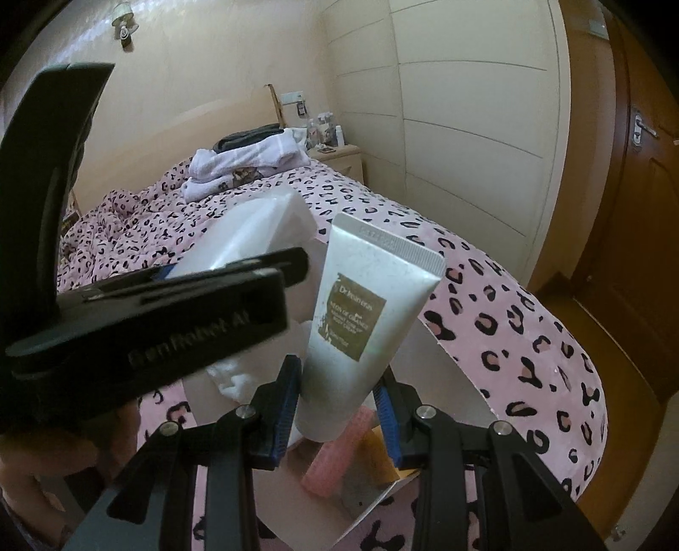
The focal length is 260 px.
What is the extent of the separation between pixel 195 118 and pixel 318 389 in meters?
1.878

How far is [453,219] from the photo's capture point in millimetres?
1079

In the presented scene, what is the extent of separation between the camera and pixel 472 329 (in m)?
0.304

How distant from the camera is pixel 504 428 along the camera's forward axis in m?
0.064

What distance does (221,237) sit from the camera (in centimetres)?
13.5

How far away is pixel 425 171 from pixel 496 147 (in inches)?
17.98

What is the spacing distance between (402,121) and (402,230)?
0.978 m

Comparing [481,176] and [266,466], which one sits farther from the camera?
[481,176]

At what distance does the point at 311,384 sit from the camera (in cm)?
10.8

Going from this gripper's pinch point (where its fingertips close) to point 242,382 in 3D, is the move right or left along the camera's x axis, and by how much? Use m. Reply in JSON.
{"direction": "left", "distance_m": 0.058}

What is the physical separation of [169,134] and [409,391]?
6.278 ft

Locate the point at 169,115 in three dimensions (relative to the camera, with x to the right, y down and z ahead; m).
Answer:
(-1.073, -1.162, 1.150)

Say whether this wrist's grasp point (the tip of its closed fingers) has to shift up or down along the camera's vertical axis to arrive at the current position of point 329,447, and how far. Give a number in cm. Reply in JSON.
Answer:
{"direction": "down", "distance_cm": 8.0}

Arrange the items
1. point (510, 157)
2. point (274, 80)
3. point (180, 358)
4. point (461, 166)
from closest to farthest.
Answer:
point (180, 358)
point (510, 157)
point (461, 166)
point (274, 80)

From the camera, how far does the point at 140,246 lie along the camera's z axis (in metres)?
0.690

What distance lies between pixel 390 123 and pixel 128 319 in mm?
1476

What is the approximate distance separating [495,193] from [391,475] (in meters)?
0.977

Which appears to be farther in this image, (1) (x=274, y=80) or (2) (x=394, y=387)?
(1) (x=274, y=80)

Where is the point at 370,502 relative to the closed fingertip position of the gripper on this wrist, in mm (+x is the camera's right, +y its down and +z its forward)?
(33, 164, 58)

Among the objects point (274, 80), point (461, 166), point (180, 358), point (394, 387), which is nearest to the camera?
point (180, 358)

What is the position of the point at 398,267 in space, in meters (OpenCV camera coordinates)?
(0.019, -0.007, 0.074)

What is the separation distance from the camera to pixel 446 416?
0.244ft

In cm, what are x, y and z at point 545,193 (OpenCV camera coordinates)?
(66.3, -31.3, 57.1)

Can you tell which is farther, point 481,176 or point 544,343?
point 481,176

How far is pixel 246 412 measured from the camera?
0.077m

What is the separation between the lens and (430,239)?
42.8cm

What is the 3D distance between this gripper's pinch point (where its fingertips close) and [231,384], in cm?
7.1
